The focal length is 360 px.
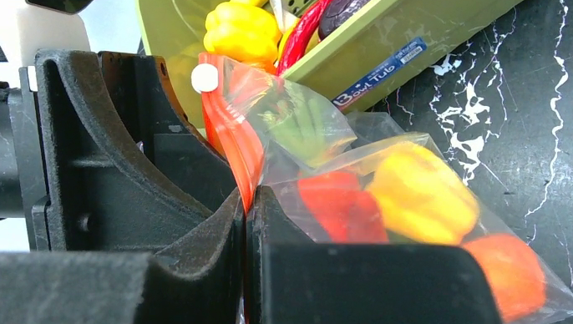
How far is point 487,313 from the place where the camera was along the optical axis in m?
0.032

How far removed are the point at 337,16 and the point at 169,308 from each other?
30.4cm

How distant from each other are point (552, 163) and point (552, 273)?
0.085m

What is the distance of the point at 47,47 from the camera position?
13.6 cm

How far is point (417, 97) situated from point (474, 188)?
0.336ft

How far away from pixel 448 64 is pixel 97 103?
1.086ft

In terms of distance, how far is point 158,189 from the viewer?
0.425ft

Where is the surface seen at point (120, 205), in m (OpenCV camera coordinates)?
(-0.062, 0.016, 0.133)

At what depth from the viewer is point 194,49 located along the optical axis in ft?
1.405

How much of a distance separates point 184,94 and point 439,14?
0.242m

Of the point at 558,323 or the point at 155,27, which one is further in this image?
the point at 155,27

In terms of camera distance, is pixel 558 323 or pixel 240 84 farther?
pixel 558 323

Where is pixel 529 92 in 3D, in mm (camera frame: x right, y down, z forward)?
(205, -59, 311)

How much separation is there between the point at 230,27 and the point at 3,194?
0.968ft

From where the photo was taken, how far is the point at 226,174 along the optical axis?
20.5 centimetres

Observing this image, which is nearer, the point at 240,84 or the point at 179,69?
the point at 240,84

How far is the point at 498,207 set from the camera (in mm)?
313

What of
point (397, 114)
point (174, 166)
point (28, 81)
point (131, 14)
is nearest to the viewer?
point (28, 81)

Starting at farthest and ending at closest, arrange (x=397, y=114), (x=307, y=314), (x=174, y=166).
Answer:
(x=397, y=114) > (x=174, y=166) > (x=307, y=314)

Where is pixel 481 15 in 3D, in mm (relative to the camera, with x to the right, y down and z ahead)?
(156, -118, 293)

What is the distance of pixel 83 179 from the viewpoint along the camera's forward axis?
127 millimetres

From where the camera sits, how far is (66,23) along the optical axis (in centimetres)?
14.7

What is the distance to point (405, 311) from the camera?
3.2 cm
